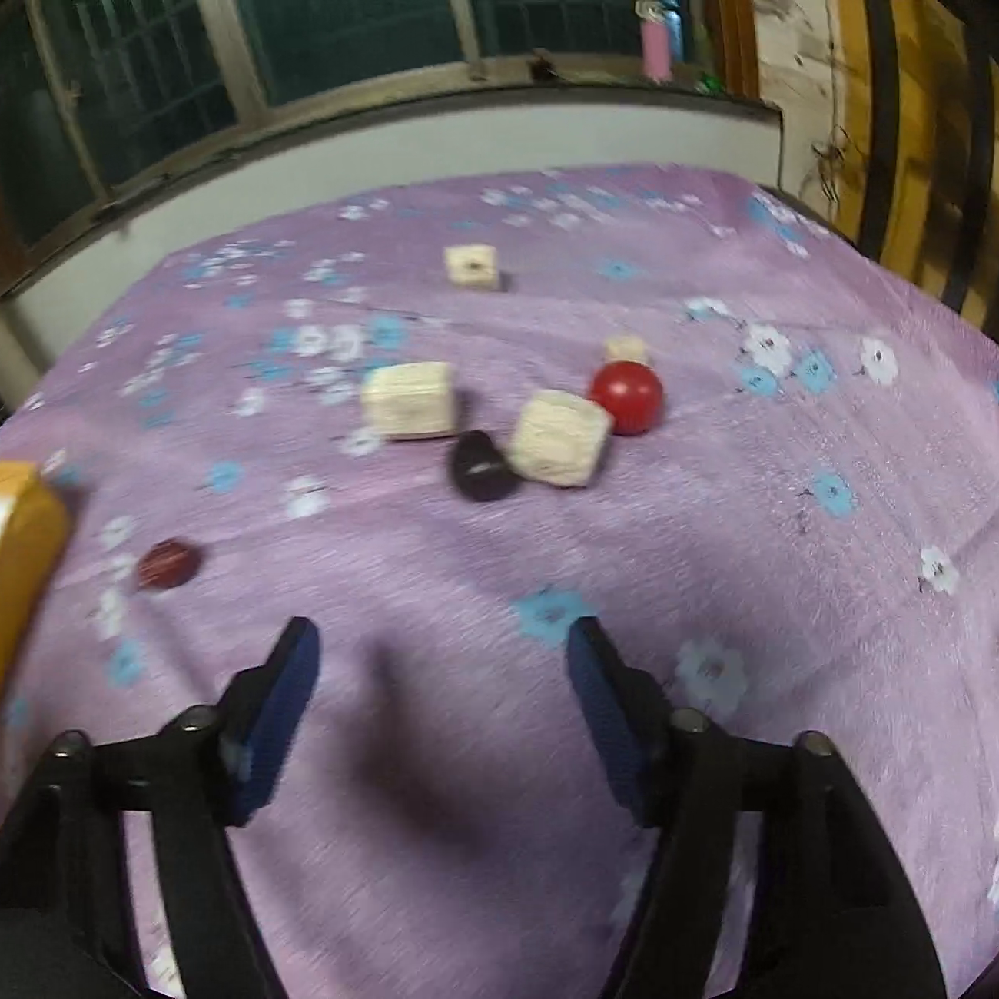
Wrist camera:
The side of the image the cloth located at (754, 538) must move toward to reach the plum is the left.
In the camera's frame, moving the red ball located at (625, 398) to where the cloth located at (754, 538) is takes 39 millimetres to the right, 49 millimetres down and 25 millimetres back.
